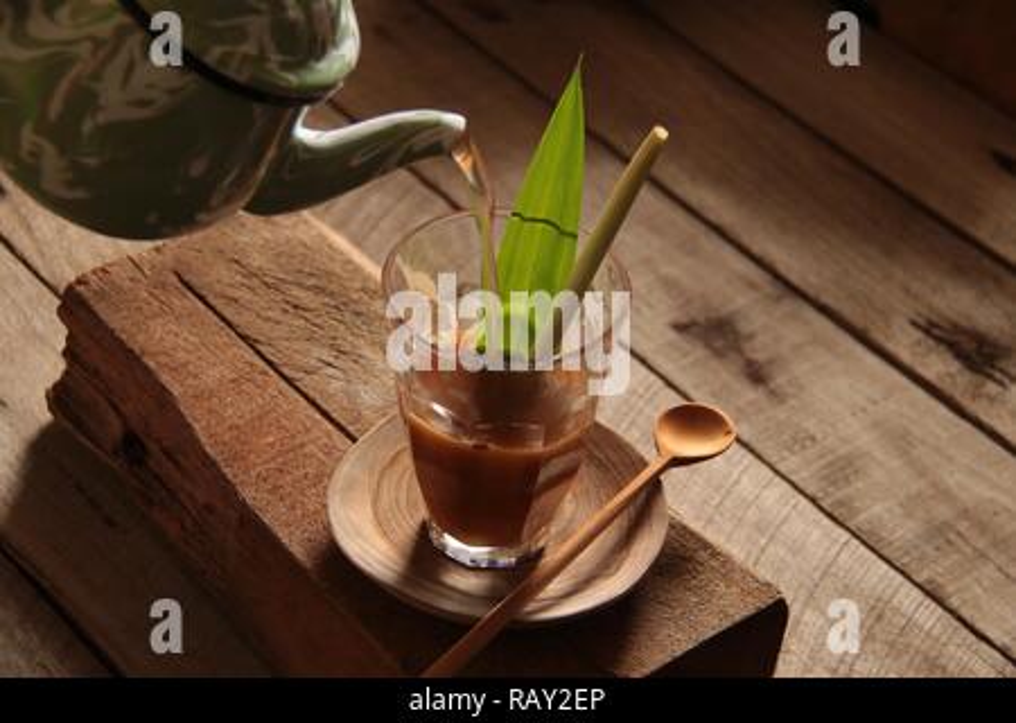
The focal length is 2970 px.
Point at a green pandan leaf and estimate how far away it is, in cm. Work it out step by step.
Pixel: (547, 204)
Endpoints: (527, 290), (581, 62)
Apparent size = √((581 − 527)² + (290 − 62)²) = 234 px
Actual size ≈ 7.4 cm
Depth = focal length × actual size / apparent size = 2970 × 7.4 / 234 = 93.9 cm
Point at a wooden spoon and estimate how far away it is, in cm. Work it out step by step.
Pixel: (671, 453)
Endpoints: (423, 676), (719, 410)
Apparent size = √((719 − 423)² + (676 − 410)²) = 398 px
Actual size ≈ 13.5 cm
Depth = focal length × actual size / apparent size = 2970 × 13.5 / 398 = 100.7 cm
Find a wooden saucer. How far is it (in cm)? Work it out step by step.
Pixel: (473, 593)
Endpoints: (328, 516), (662, 543)
Apparent size = √((662 − 328)² + (543 − 516)²) = 335 px
Actual size ≈ 11.1 cm
Depth = focal length × actual size / apparent size = 2970 × 11.1 / 335 = 98.4 cm
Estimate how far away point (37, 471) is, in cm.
110.4
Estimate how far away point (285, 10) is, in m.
0.847
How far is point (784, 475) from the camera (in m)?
1.163
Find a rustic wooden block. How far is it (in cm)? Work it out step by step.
Pixel: (274, 434)
Endpoints: (64, 299), (768, 672)
Apparent size = √((768 − 64)² + (672 − 299)²) = 797 px
Actual size ≈ 27.9 cm
Depth = focal length × actual size / apparent size = 2970 × 27.9 / 797 = 104.0 cm
